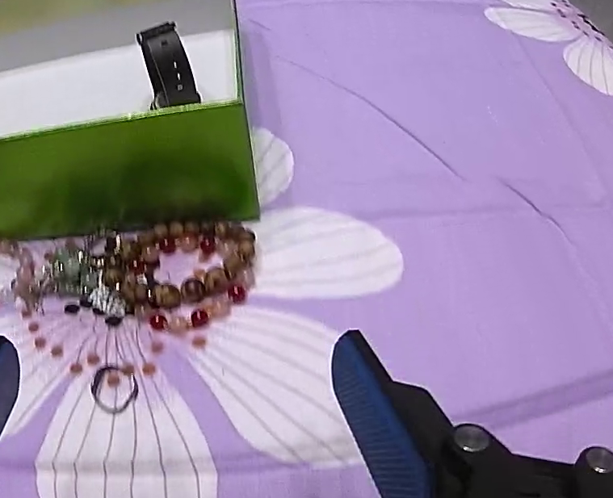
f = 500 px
1. Is the separation between pixel [546, 205] and the camera under 130 millimetres?
(A) Yes
(B) No
B
2. what depth is pixel [577, 275] at
(A) 230 millimetres
(B) 436 millimetres
(C) 121 millimetres
A
3. Roughly how much farther back than pixel [116, 311] is pixel [308, 116]?
(A) 82 millimetres
(B) 128 millimetres
(C) 53 millimetres
(D) 200 millimetres
A
